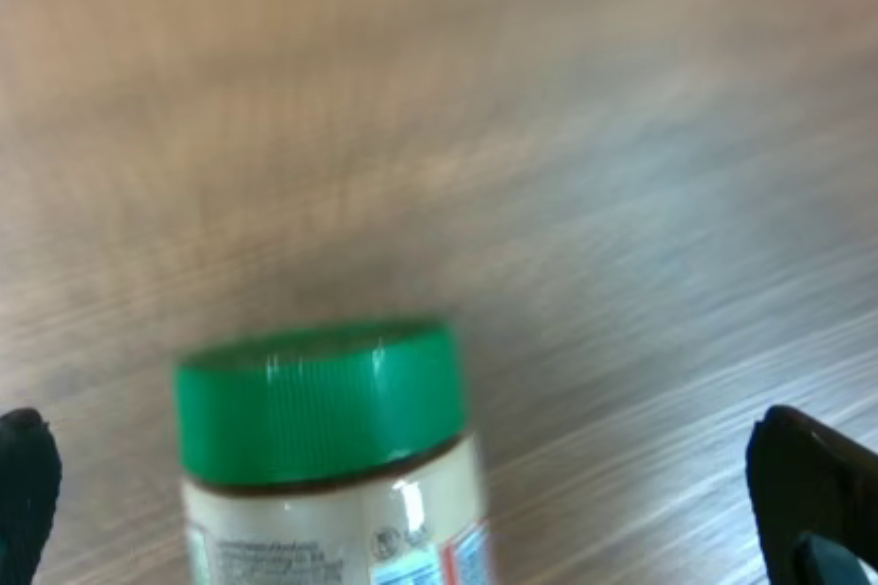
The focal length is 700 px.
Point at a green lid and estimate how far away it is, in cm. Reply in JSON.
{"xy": [315, 403], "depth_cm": 13.3}
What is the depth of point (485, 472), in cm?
20.9
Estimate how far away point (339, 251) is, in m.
0.20
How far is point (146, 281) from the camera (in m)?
0.19
